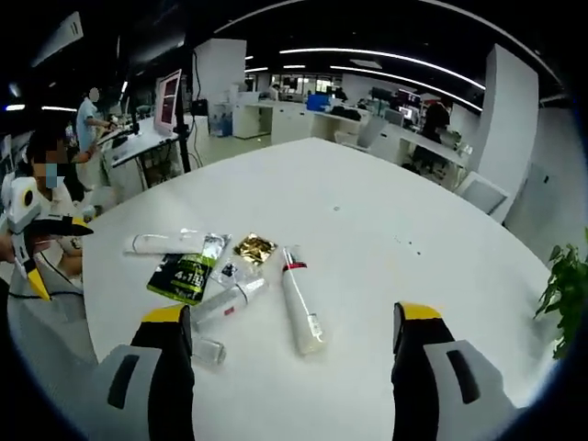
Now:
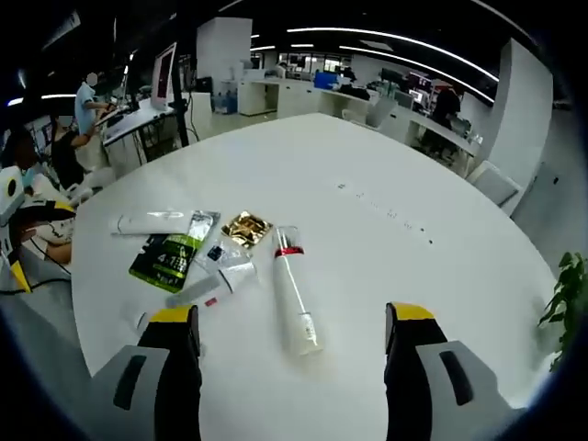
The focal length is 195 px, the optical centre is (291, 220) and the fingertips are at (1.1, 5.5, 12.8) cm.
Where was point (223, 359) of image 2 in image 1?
[241, 358]
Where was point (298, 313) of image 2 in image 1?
[304, 316]
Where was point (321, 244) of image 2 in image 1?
[322, 260]
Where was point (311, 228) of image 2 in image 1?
[313, 245]
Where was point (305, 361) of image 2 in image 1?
[312, 356]
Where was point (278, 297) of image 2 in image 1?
[288, 304]
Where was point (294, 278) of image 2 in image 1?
[299, 288]
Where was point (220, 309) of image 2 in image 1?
[237, 316]
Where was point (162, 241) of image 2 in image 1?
[177, 260]
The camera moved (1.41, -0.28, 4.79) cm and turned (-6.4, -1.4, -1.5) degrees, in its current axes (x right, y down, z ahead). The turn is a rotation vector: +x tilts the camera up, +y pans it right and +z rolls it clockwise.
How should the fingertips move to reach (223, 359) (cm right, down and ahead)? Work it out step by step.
Same point in image 1: (241, 358)
Lens distortion: too large to triangulate
Depth ≈ 16.7 cm
Right of the camera ≈ -7.5 cm
Down from the camera ≈ 15.5 cm
From the fingertips = (right, down, depth) - fingertips = (-7.5, 15.5, 16.7) - (1.1, 5.5, 12.8) = (-8.6, 10.0, 3.9) cm
Between the fingers? no
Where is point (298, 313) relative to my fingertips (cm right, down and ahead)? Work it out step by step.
Same point in image 1: (304, 316)
Lens distortion: small
Without the rotation = (304, 316) rotated by (6.4, 1.4, 1.5) degrees = (306, 291)
Parallax in y = 291 - 313 = -22 px
Pixels from centre = 291 - 220 = 71 px
Depth = (focal length * move down - pixels from centre * move ahead) / parallax = (195 * (-0.28) - 71 * 4.79) / (-22) = (-54.6 - 340.09) / (-22) = -394.69 / (-22) = 17.9 cm
Right of the camera ≈ 0.7 cm
Down from the camera ≈ 9.2 cm
From the fingertips = (right, down, depth) - fingertips = (0.7, 9.2, 17.9) - (1.1, 5.5, 12.8) = (-0.4, 3.7, 5.1) cm
Between the fingers? no
